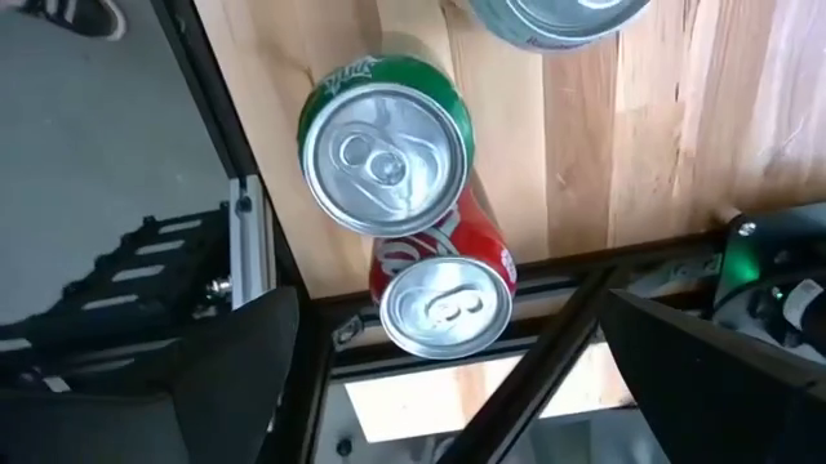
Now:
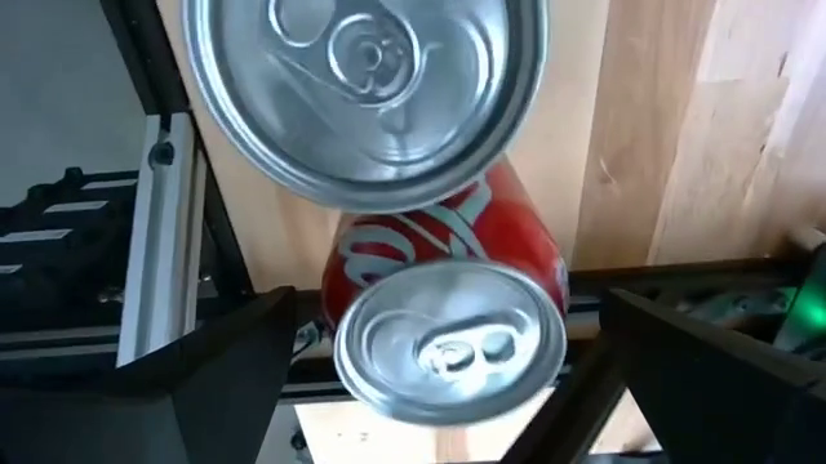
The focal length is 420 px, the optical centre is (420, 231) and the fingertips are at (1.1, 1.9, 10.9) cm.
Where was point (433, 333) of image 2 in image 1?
[434, 299]
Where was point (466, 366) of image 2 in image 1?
[457, 317]
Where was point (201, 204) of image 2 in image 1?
[273, 240]
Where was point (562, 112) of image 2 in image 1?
[521, 145]
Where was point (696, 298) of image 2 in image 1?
[643, 269]
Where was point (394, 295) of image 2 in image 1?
[411, 279]
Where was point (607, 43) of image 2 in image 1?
[546, 94]
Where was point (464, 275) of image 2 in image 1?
[447, 265]
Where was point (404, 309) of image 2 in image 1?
[417, 287]
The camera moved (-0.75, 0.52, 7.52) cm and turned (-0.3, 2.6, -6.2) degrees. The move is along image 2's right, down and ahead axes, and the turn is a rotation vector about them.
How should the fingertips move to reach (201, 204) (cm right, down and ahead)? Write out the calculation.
Same point in image 1: (273, 240)
Lens distortion: small
With the camera's turn undone = (273, 240) rotated by (0.3, -2.6, 6.2) degrees = (251, 221)
Disparity in x = 251 − 201 = 50 px
Pixels from centre = 251 − 420 = -169 px
Depth = (focal length × move right − pixels from centre × move ahead) / disparity = (420 × (-0.75) − (-169) × 7.52) / 50 = (-315 − (-1270.88)) / 50 = 955.88 / 50 = 19.1 cm
Right of the camera = (x − centre x) × depth / focal length = (201 − 420) × 19.1 / 420 = -10.0 cm
Down from the camera = (y − centre y) × depth / focal length = (204 − 231) × 19.1 / 420 = -1.2 cm
From the fingertips = (right, down, depth) − fingertips = (-10.0, -1.2, 19.1) − (1.1, 1.9, 10.9) = (-11.1, -3.1, 8.2) cm
Between the fingers? no
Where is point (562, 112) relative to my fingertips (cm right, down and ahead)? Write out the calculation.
Same point in image 1: (521, 145)
Lens distortion: small
With the camera's turn undone = (521, 145) rotated by (0.3, -2.6, 6.2) degrees = (510, 154)
Disparity in x = 510 − 562 = -52 px
Pixels from centre = 510 − 420 = 90 px
Depth = (focal length × move right − pixels from centre × move ahead) / disparity = (420 × (-0.75) − 90 × 7.52) / (-52) = (-315 − 676.8) / (-52) = -991.8 / (-52) = 19.1 cm
Right of the camera = (x − centre x) × depth / focal length = (562 − 420) × 19.1 / 420 = 6.5 cm
Down from the camera = (y − centre y) × depth / focal length = (112 − 231) × 19.1 / 420 = -5.4 cm
From the fingertips = (right, down, depth) − fingertips = (6.5, -5.4, 19.1) − (1.1, 1.9, 10.9) = (5.4, -7.3, 8.2) cm
Between the fingers? no
